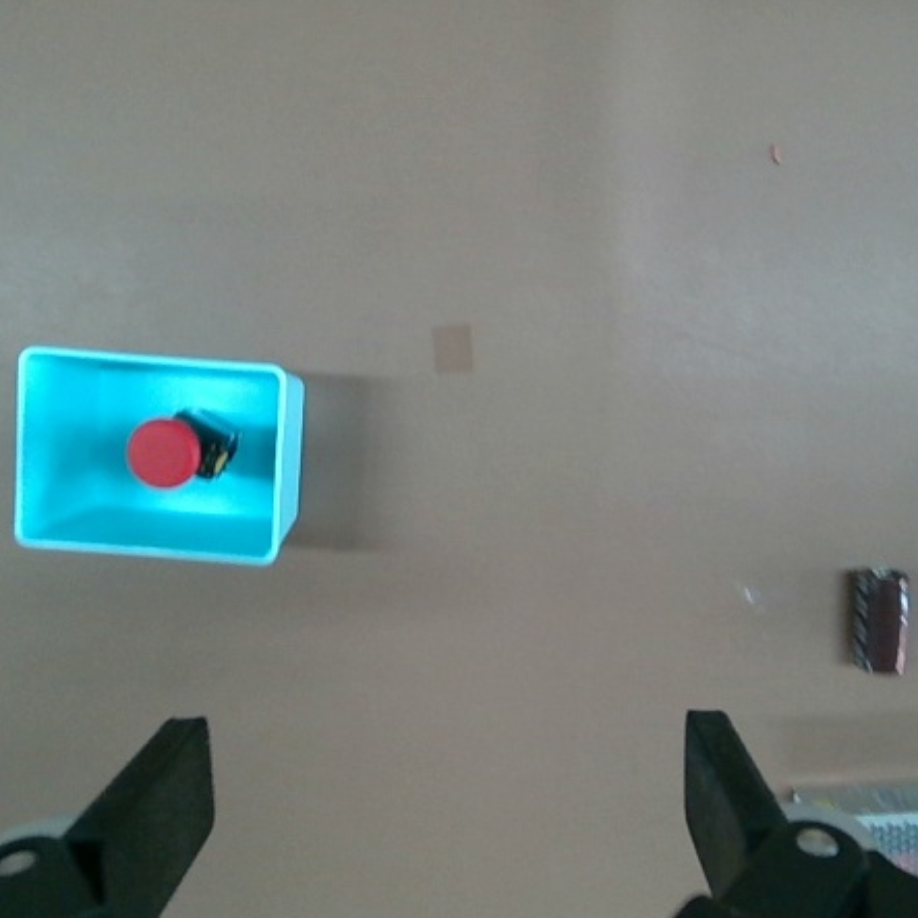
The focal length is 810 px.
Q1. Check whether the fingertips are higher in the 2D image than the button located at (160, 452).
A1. No.

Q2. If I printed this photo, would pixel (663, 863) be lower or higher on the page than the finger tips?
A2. Lower.

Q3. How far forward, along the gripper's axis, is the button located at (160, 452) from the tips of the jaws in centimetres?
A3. Approximately 26.1 centimetres.

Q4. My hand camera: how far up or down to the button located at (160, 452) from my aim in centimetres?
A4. Up 2.7 centimetres.

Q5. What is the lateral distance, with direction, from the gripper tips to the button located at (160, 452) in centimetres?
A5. Left 17.1 centimetres.

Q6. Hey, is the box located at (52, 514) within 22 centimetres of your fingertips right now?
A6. No.

